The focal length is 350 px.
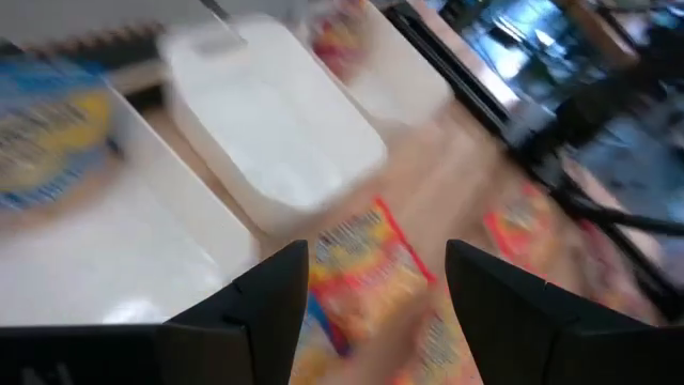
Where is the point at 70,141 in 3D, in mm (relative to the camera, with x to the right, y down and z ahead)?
(-182, -36, 227)

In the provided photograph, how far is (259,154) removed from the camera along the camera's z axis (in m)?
0.379

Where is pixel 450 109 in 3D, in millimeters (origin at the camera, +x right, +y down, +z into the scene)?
(187, -153, 615)

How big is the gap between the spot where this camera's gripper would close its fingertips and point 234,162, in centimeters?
22.6

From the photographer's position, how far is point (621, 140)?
10.889 feet

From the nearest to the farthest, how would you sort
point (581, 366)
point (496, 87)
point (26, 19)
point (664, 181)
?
point (581, 366)
point (26, 19)
point (496, 87)
point (664, 181)

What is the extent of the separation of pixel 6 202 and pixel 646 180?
4154 millimetres

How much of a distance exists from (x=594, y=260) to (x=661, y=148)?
4268mm

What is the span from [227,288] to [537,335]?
2.43 inches

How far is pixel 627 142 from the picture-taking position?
132.84 inches

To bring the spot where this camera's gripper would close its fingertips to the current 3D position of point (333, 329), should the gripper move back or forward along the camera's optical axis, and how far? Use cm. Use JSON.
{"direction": "forward", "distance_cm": 19.5}

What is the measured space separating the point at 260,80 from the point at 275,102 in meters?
0.032

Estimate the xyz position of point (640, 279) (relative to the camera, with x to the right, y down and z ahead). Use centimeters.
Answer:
(53.2, 15.1, 61.6)

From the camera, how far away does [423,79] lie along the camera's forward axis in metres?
0.490

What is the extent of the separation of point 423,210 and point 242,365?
1.395 ft

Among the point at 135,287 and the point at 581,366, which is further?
the point at 135,287

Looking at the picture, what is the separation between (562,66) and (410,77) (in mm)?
3083

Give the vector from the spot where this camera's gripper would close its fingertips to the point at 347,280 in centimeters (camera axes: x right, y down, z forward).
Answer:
(-0.7, 6.0, 21.4)

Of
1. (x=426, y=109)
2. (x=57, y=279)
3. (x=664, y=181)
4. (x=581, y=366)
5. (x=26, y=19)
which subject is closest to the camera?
(x=581, y=366)

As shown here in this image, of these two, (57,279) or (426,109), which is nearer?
(57,279)

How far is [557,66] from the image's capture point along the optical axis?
2896 millimetres

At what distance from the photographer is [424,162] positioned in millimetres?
514

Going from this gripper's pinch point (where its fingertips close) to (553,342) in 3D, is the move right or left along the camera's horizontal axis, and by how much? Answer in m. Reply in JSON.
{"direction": "right", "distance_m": 0.026}

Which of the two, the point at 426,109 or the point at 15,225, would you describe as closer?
the point at 15,225

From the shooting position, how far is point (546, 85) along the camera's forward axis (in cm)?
289.8

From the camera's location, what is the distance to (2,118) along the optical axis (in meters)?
0.197

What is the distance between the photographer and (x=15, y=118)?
0.658ft
